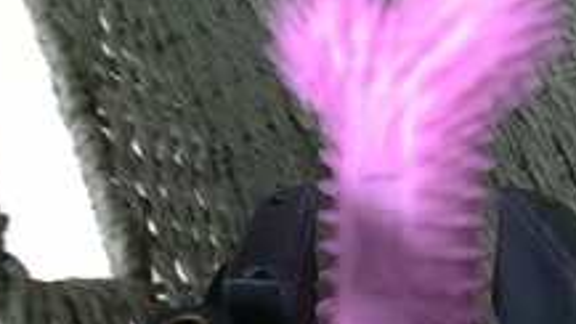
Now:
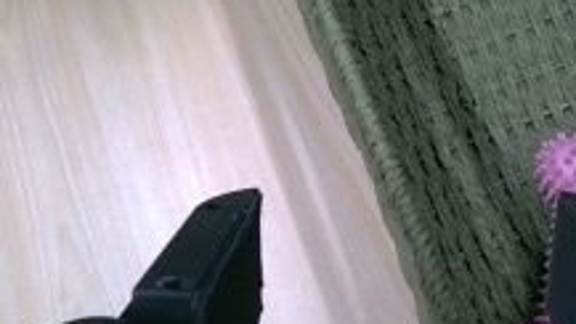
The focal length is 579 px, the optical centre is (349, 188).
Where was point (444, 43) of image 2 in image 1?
out of view
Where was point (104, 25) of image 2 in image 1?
out of view
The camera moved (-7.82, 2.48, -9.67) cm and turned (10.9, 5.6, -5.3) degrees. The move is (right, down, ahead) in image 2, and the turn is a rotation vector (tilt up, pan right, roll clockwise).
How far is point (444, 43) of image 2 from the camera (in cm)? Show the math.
Same point in image 1: out of view, so can't triangulate
Depth ≈ 29.7 cm
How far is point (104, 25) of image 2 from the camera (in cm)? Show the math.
Same point in image 1: out of view, so can't triangulate
Depth ≈ 33.8 cm
